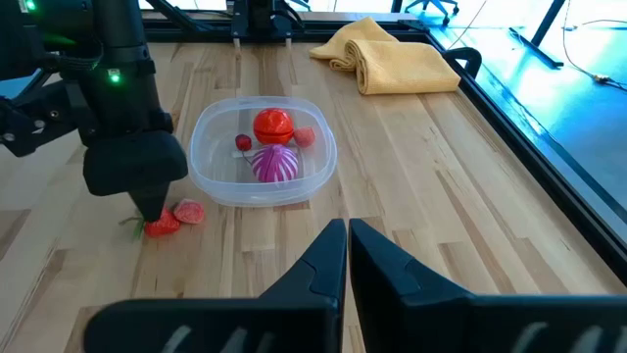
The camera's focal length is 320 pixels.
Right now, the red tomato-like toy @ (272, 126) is 33.2 cm from the gripper tips.
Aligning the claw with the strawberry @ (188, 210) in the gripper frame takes 15.5 cm to the left and 10.0 cm down.
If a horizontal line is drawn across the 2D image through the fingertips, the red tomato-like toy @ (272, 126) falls above it.
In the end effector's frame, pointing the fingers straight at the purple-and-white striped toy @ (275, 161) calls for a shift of 6.4 cm to the left and 6.1 cm down.
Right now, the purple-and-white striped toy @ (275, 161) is 28.7 cm from the gripper tips.
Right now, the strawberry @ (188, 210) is 28.6 cm from the gripper tips.
